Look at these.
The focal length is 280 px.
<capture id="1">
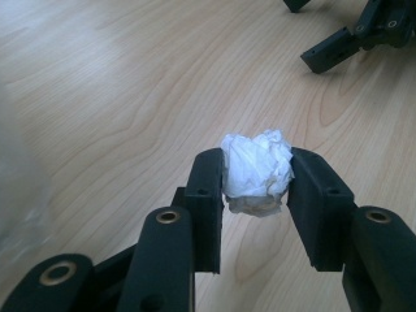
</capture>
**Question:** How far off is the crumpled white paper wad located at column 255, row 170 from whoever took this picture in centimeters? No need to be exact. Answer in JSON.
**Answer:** {"estimate_cm": 9}

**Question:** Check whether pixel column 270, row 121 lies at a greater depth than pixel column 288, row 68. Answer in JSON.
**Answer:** {"estimate": false}

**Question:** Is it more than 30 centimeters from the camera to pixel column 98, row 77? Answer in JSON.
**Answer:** {"estimate": false}

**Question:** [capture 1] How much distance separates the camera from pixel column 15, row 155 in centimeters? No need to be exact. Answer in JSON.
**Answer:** {"estimate_cm": 20}

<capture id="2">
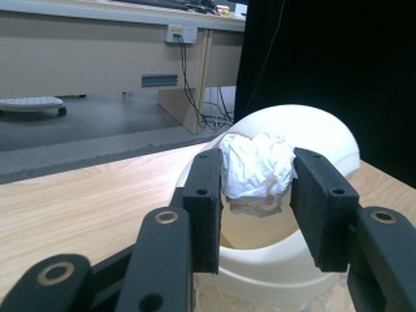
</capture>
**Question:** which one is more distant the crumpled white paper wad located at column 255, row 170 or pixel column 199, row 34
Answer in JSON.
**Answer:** {"estimate": "pixel column 199, row 34"}

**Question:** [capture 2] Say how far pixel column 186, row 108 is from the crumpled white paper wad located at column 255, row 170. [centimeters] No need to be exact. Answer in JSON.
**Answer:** {"estimate_cm": 185}

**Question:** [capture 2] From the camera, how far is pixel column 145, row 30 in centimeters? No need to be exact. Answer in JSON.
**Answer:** {"estimate_cm": 146}

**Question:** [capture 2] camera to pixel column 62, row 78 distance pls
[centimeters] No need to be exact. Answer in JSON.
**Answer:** {"estimate_cm": 138}

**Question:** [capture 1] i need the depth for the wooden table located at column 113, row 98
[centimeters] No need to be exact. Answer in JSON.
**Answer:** {"estimate_cm": 22}

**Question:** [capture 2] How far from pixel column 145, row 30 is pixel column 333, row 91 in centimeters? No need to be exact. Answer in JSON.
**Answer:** {"estimate_cm": 97}

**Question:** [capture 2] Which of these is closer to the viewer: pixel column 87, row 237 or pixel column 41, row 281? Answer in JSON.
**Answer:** {"estimate": "pixel column 41, row 281"}

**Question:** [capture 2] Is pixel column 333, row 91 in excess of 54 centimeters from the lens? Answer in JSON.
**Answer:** {"estimate": true}

